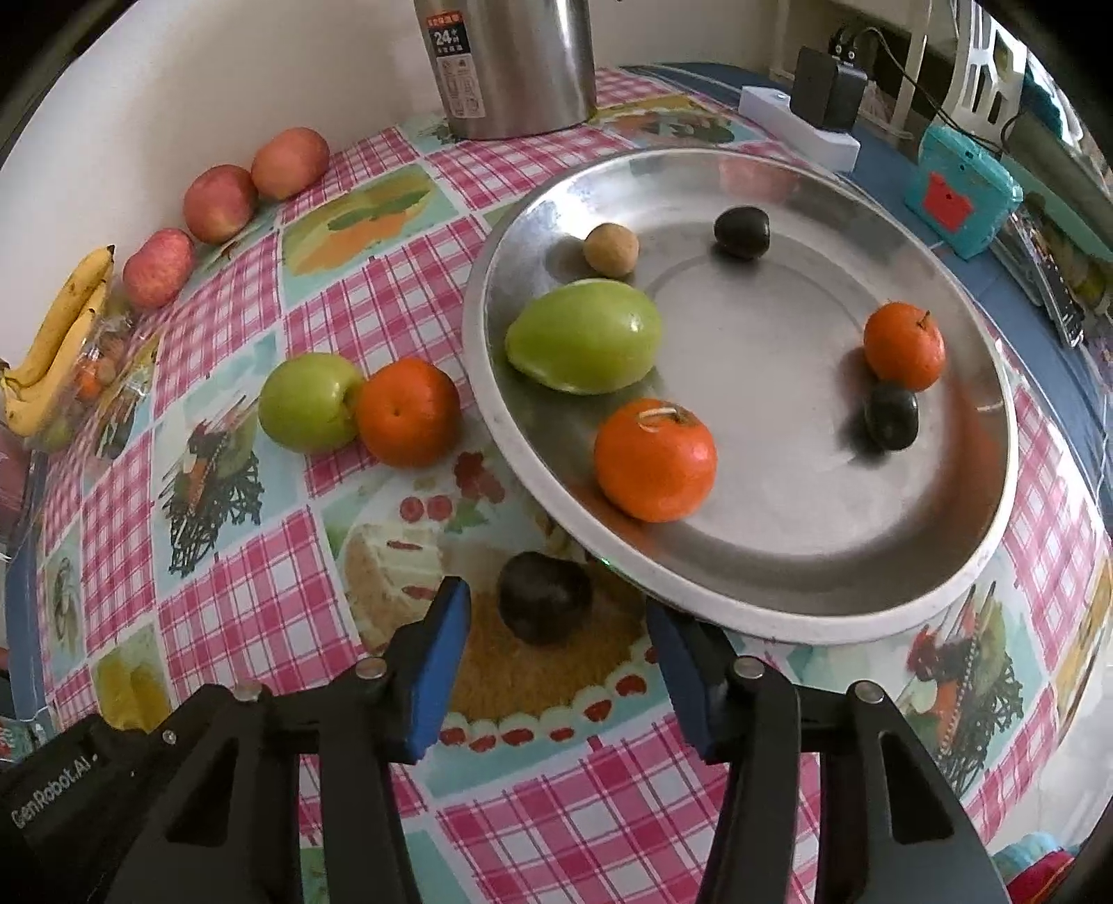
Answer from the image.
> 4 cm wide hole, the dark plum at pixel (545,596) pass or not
Yes
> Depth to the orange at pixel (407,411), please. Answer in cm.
12.8 cm
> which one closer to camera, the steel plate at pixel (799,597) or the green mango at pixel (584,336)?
The steel plate
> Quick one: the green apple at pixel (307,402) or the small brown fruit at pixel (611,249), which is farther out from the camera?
The small brown fruit
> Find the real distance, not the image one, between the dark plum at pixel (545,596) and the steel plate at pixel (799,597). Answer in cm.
7.3 cm
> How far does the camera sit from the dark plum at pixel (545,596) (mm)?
116 mm
